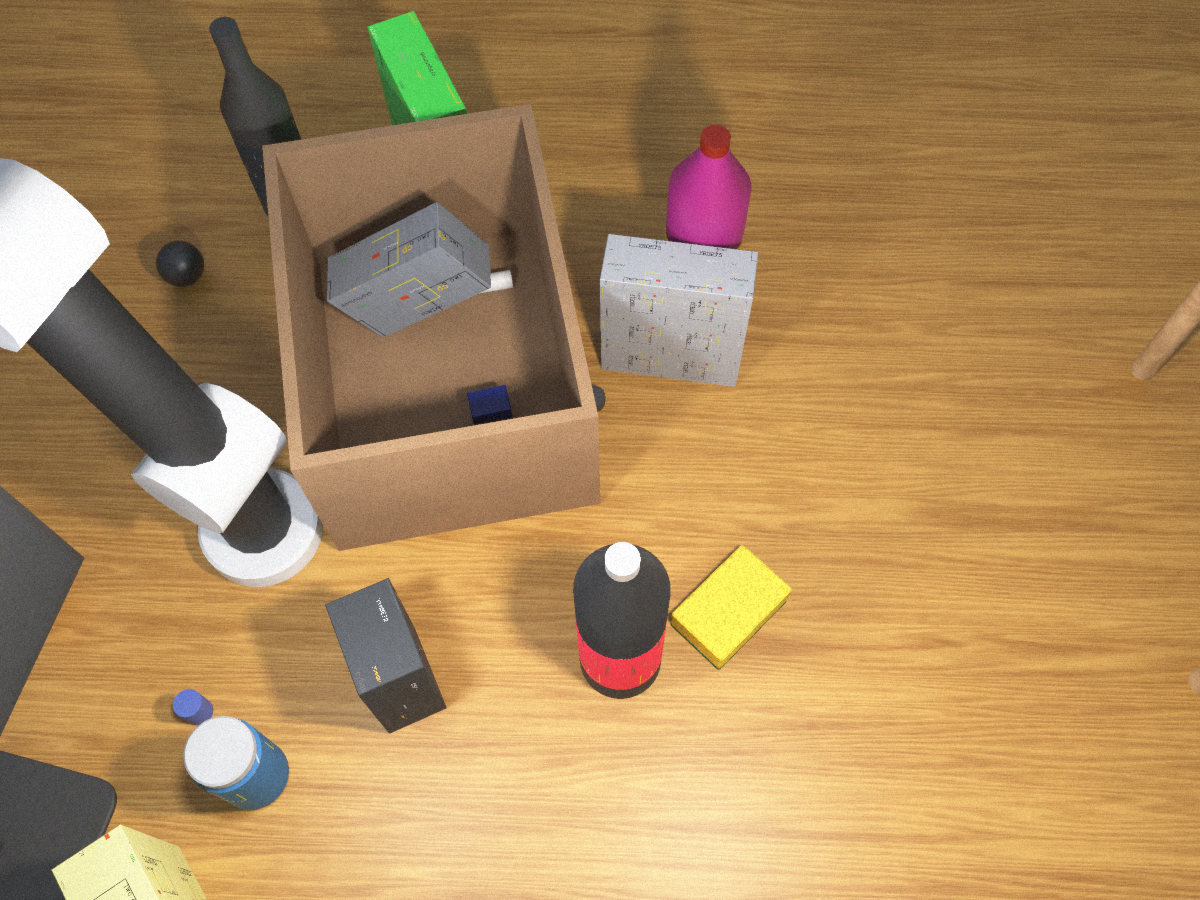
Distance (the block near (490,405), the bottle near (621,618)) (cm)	40
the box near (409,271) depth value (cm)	133
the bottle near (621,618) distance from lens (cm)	103
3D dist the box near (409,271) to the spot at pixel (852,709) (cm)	68
